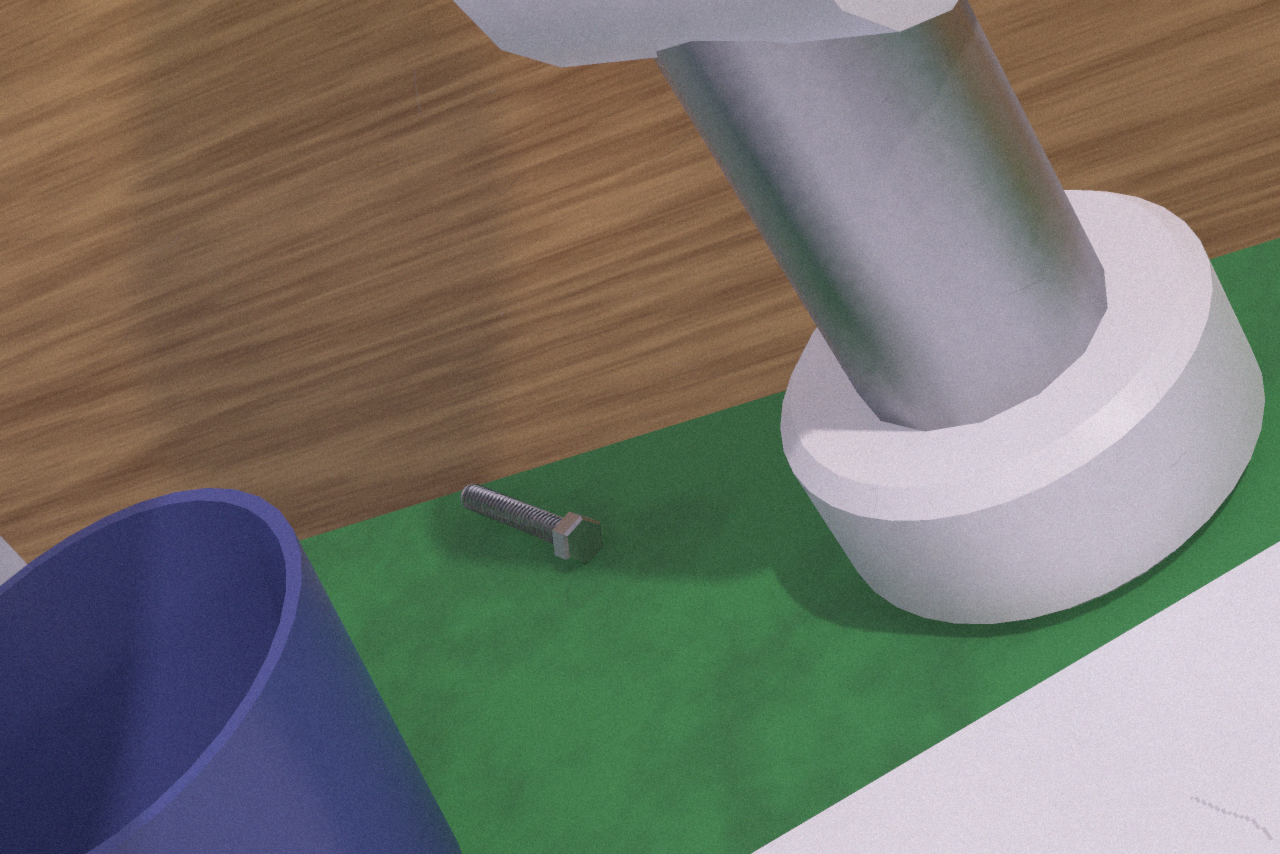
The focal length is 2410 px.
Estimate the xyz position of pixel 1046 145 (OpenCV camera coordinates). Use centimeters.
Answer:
(10.8, -7.4, 63.8)

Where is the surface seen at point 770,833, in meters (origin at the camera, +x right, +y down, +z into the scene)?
(0.022, 0.070, 0.412)

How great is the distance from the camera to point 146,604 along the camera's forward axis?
0.448m

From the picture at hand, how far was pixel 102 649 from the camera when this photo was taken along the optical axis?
45.0 cm

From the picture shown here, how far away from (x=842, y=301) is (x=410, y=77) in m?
0.281

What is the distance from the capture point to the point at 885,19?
34.4cm

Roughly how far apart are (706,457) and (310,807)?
0.137 meters

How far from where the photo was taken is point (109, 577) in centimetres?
44.5

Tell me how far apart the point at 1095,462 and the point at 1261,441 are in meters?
0.045

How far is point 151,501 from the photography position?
439mm

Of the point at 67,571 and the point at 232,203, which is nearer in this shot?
the point at 67,571

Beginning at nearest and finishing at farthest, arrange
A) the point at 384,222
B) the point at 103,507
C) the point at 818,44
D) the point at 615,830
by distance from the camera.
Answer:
the point at 818,44
the point at 615,830
the point at 384,222
the point at 103,507

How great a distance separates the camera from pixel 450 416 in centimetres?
73.4

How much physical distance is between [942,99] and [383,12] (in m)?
0.293

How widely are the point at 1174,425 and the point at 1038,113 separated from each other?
0.248m

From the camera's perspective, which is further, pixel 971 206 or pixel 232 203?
pixel 232 203

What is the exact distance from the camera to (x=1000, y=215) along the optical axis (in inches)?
15.24

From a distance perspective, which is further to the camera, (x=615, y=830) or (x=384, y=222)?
(x=384, y=222)

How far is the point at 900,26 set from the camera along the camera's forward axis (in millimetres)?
347

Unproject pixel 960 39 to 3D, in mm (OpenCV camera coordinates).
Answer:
(50, -61, 376)

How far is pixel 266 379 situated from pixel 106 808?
292 mm

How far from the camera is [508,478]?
528mm

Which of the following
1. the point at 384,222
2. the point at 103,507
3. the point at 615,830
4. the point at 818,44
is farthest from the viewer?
the point at 103,507
